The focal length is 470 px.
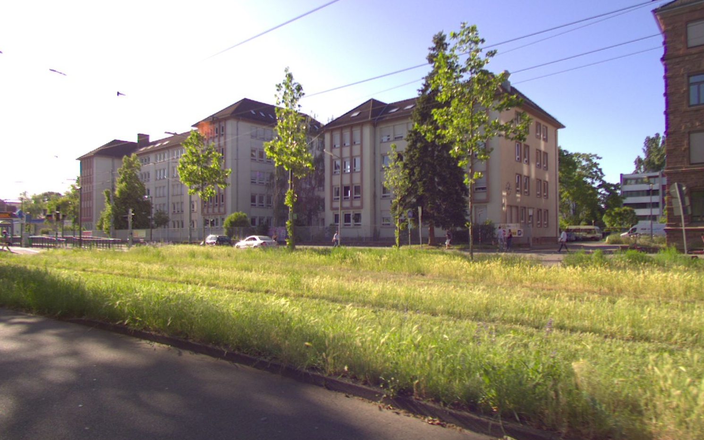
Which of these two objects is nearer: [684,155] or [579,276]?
[579,276]

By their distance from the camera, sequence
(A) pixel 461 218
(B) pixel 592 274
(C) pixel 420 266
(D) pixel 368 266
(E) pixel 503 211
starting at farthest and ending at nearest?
(E) pixel 503 211 > (A) pixel 461 218 > (D) pixel 368 266 > (C) pixel 420 266 > (B) pixel 592 274

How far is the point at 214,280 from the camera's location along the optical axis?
1256 cm

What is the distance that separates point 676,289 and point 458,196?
29.9m

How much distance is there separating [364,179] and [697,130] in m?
32.1

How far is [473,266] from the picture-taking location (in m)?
14.6

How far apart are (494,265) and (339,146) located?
45584 millimetres

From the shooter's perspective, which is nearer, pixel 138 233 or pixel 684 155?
pixel 684 155

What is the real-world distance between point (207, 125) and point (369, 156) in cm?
2759

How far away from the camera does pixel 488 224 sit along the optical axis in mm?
42778

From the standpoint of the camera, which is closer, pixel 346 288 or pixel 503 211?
pixel 346 288

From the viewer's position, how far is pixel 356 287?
10688 mm

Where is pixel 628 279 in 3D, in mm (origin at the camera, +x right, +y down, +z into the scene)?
(6599, 1378, 11418)

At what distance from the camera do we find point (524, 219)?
164 feet

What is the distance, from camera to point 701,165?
31573 millimetres

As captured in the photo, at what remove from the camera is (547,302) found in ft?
27.8

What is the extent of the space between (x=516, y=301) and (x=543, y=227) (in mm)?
49687

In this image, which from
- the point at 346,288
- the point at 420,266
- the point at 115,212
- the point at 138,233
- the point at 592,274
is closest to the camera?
the point at 346,288

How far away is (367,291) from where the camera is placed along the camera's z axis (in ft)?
31.7

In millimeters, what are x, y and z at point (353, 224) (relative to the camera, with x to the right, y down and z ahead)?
(239, 517, 56867)

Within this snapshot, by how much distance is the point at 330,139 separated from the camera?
194ft

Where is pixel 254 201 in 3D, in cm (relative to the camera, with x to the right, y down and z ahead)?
(-1633, -293, 7820)

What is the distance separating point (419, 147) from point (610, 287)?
2993cm
